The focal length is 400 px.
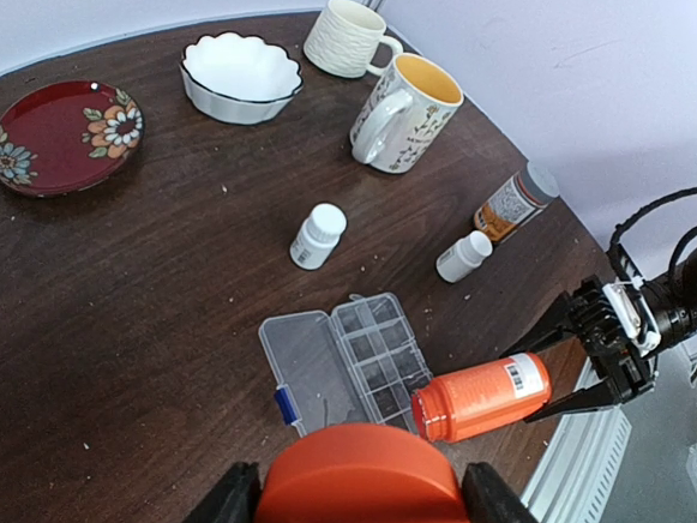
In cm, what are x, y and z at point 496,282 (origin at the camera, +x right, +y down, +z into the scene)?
(17.5, 2.4, 45.7)

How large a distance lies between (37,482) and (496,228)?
0.509m

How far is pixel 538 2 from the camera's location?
0.561m

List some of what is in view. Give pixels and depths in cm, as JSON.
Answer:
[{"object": "amber grey-capped bottle", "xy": [516, 202], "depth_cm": 42.6}, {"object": "orange cap", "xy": [361, 493], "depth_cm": 7.3}]

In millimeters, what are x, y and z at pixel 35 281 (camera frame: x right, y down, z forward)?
(-245, 13, 251)

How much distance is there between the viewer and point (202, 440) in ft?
0.828

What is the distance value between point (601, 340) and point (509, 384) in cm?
9.1

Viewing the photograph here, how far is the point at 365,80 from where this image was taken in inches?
22.25

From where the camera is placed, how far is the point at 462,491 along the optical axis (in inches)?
3.32

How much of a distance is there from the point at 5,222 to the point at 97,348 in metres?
0.147

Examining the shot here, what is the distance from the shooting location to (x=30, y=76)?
0.334 metres

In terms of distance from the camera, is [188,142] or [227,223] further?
[188,142]

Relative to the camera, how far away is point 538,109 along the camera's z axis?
659 millimetres

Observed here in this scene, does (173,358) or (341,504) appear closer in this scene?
(341,504)

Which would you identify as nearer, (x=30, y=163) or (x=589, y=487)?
(x=30, y=163)

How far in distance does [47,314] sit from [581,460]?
546mm

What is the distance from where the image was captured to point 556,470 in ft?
1.159

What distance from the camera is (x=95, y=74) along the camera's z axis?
0.373 meters
